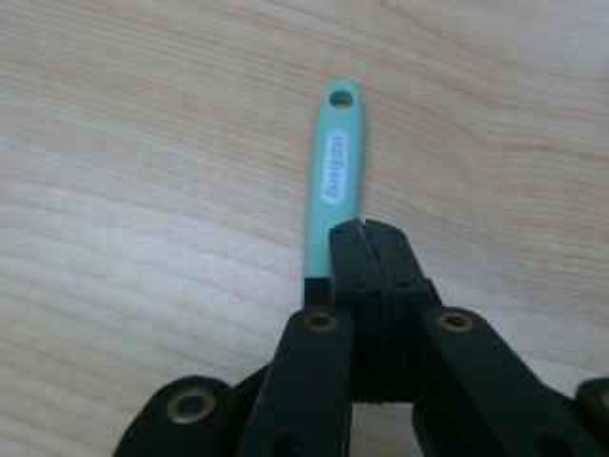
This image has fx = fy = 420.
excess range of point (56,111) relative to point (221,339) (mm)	29
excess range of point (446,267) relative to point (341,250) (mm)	30
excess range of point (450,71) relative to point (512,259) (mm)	23
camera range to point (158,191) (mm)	131
